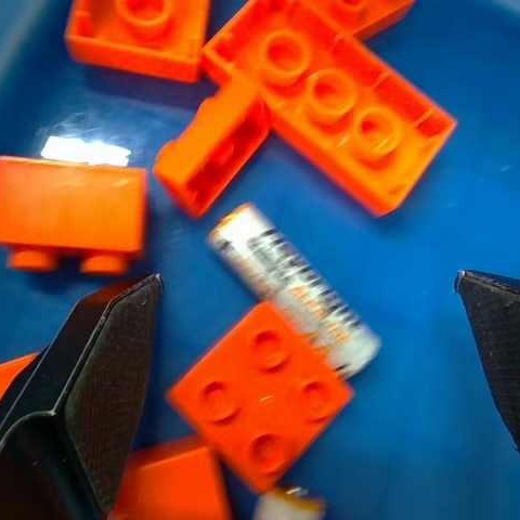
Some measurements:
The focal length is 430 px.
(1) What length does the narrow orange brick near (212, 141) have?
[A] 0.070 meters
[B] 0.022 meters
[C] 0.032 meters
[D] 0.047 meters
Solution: C
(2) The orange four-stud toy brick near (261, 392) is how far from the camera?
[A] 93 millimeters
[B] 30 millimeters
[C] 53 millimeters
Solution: A
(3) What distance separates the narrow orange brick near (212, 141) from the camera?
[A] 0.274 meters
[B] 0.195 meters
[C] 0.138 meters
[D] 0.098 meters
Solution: D
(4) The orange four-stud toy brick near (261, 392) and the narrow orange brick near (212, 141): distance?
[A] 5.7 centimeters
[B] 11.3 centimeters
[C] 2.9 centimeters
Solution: A
